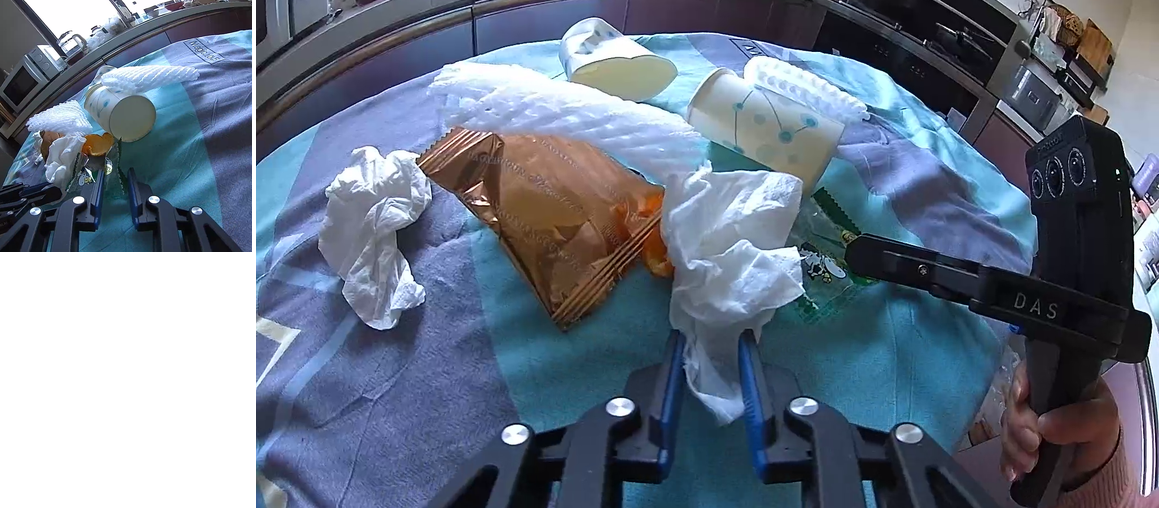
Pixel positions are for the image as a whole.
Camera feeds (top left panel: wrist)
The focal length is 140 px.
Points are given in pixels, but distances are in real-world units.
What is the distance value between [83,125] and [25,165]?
0.242m

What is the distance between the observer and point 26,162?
0.298 meters

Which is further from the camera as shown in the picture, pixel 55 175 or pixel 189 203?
pixel 55 175

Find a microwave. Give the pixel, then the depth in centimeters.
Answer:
(26, 82), 71.0 centimeters

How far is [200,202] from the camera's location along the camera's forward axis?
0.079 metres

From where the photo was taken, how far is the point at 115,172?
5.10 inches

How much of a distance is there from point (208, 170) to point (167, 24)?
0.717m

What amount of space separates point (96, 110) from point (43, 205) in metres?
0.152

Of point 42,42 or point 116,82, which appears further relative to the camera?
point 42,42

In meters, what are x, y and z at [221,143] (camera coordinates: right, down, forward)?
(0.081, 0.013, 0.100)

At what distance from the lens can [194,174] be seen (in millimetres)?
98

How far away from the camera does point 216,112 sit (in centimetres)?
12.3

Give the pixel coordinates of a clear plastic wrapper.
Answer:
(114,182)

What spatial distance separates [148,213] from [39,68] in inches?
36.39

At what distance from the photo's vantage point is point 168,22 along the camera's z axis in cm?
53.9

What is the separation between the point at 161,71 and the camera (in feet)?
0.433

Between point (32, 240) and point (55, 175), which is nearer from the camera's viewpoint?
point (32, 240)

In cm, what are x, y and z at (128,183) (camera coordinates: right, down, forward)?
(0.3, 4.3, 9.9)

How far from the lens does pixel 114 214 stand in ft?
0.343
